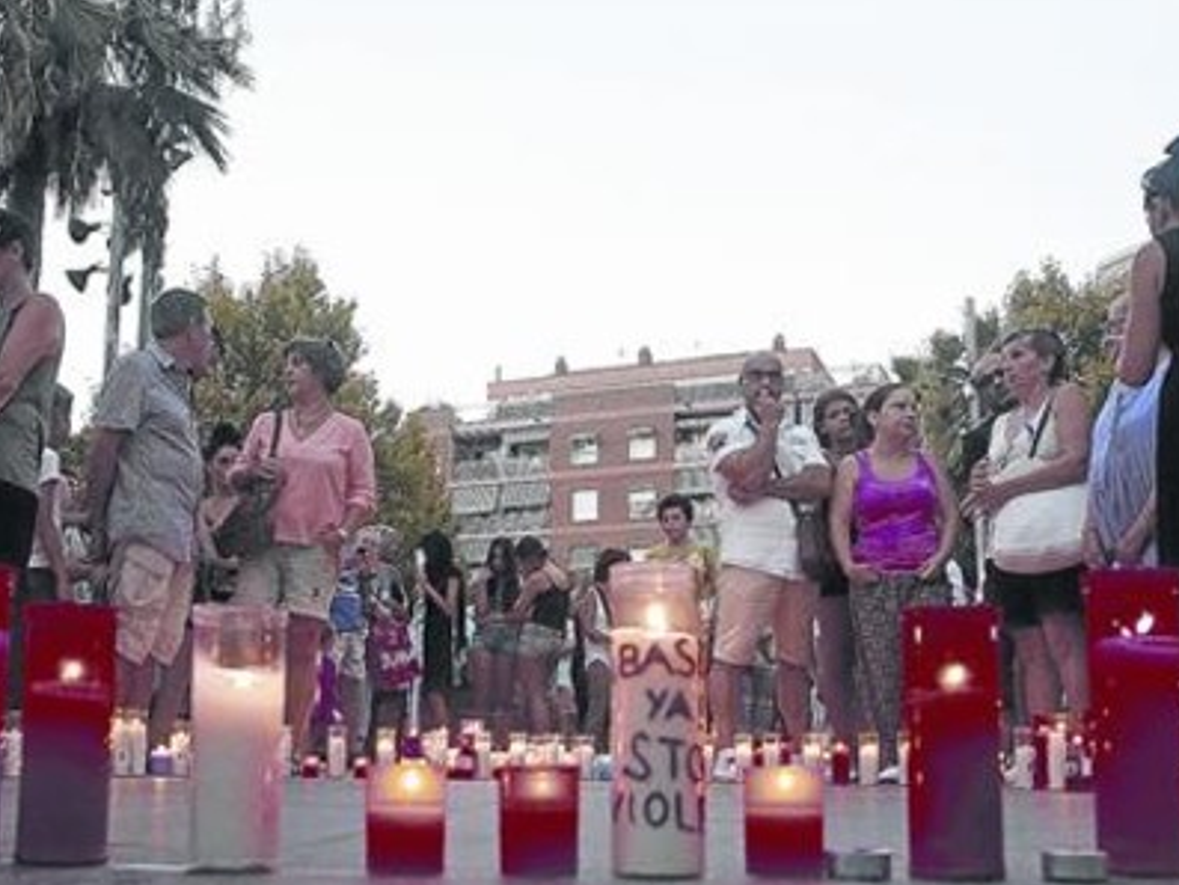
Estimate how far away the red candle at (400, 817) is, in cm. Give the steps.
Edge pixels: (405, 758), (405, 876)
Actual span ≈ 15.5 cm
Apparent span = 876 − 758 = 118 px
Focal length ≈ 1830 px
Depth = focal length × actual span ÷ apparent span = 1830 × 15.5 ÷ 118 = 240.4 cm
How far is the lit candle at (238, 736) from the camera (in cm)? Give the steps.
Edge pixels: (238, 605), (238, 871)
Actual span ≈ 34.7 cm
Apparent span = 871 − 605 = 266 px
Depth = focal length × actual span ÷ apparent span = 1830 × 34.7 ÷ 266 = 238.7 cm
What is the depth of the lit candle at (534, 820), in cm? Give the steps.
Edge pixels: (539, 763), (539, 878)
Actual span ≈ 14.9 cm
Apparent span = 878 − 763 = 115 px
Depth = focal length × actual span ÷ apparent span = 1830 × 14.9 ÷ 115 = 237.1 cm
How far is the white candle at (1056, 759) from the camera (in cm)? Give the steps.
Edge pixels: (1058, 719), (1057, 791)
Actual span ≈ 21.1 cm
Apparent span = √((1058 − 1057)² + (791 − 719)²) = 72 px
Depth = focal length × actual span ÷ apparent span = 1830 × 21.1 ÷ 72 = 536.3 cm
